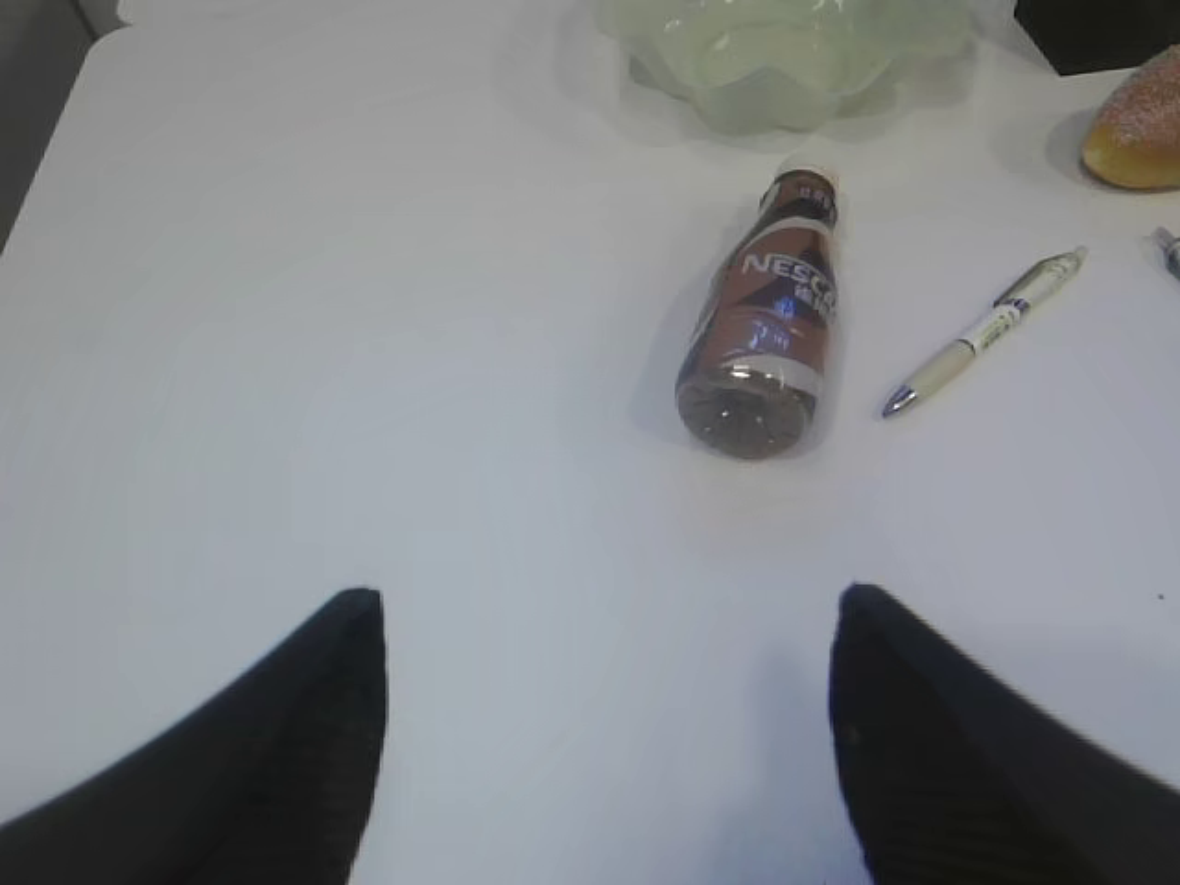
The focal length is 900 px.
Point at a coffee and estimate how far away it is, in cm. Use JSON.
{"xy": [762, 314], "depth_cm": 37.0}
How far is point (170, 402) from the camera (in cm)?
43.7
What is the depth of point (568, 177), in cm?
51.9
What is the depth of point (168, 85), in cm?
59.9
